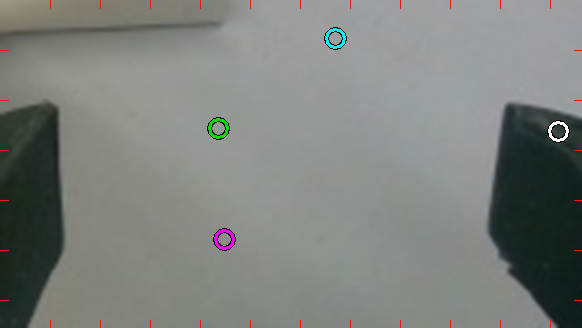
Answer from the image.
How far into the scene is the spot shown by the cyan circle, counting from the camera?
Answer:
~21.4 centimetres
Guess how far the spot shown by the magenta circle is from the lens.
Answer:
~18.2 centimetres
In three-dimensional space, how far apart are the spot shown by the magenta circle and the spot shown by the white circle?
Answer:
~10.6 centimetres
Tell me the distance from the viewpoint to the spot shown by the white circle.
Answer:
~9.5 centimetres
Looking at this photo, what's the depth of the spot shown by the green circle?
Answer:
~19.8 centimetres
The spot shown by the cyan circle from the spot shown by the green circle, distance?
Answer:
~4.9 centimetres
